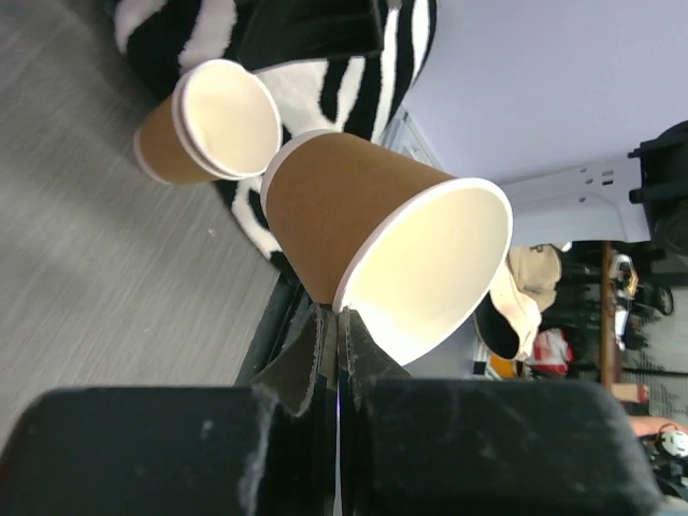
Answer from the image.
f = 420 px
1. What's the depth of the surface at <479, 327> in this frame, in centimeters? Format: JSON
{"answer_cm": 88.1}
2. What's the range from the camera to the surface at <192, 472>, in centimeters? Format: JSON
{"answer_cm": 3.0}
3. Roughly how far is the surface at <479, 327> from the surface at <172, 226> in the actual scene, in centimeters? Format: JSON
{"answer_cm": 68.6}
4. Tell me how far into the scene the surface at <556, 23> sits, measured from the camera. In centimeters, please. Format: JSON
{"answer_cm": 54.5}
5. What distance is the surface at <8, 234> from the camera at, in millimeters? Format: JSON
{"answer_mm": 286}
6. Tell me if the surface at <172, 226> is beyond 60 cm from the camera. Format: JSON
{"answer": false}
